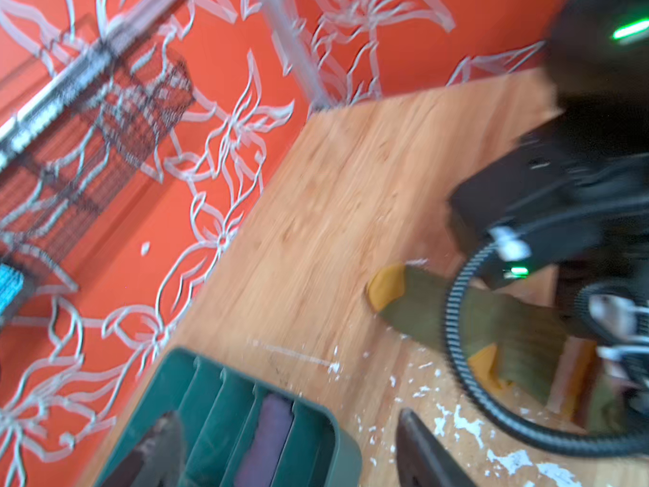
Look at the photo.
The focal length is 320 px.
Input: Quick one: depth of the purple sock @ 265,455? Answer in centimeters. If something is missing from the image, reply "can't see it".
Output: Roughly 32.9 centimetres.
Input: If you measured straight from the surface at 6,289 to the surface at 483,331 with a ruler, what would you get? Answer in centimeters.
Output: ~53.9 centimetres
